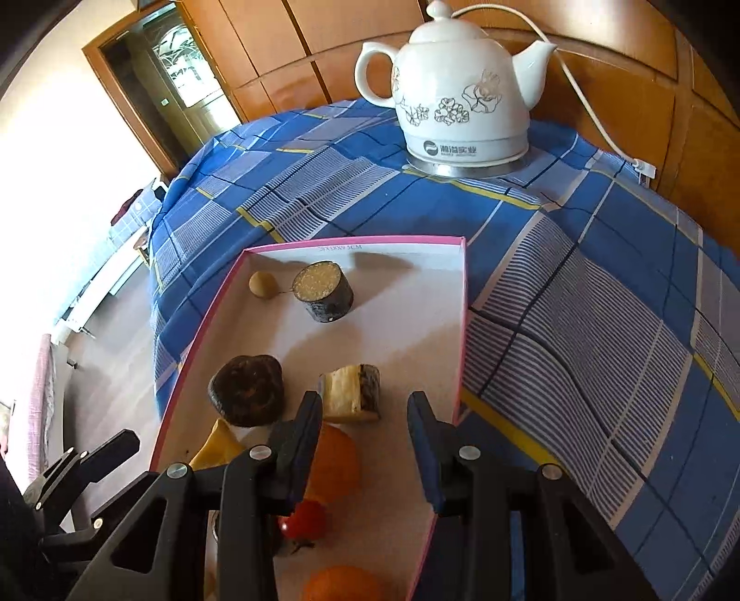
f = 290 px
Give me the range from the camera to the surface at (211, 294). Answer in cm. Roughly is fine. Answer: 25 cm
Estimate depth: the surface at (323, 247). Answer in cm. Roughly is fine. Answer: 21 cm
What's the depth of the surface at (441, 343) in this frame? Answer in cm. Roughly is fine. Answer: 16 cm
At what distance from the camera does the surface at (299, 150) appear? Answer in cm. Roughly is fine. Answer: 42 cm
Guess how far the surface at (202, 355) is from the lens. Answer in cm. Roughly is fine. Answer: 20 cm
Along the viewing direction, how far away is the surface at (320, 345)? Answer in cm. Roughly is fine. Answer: 19 cm
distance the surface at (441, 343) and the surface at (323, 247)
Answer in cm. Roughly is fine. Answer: 11 cm
